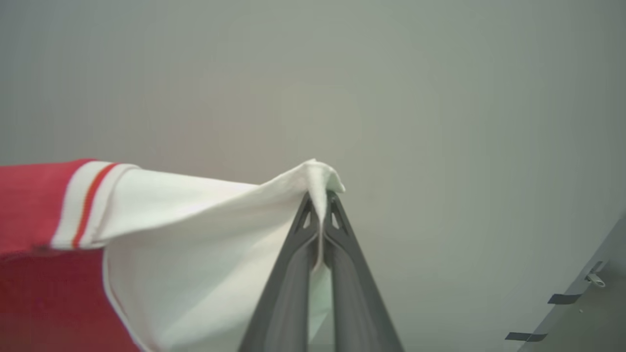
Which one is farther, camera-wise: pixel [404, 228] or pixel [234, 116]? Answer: It's pixel [404, 228].
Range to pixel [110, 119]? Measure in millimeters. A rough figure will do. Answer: Estimated at 249 mm.
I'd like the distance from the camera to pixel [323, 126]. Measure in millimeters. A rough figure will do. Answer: 240 mm, roughly.
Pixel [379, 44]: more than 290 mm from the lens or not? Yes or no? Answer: no
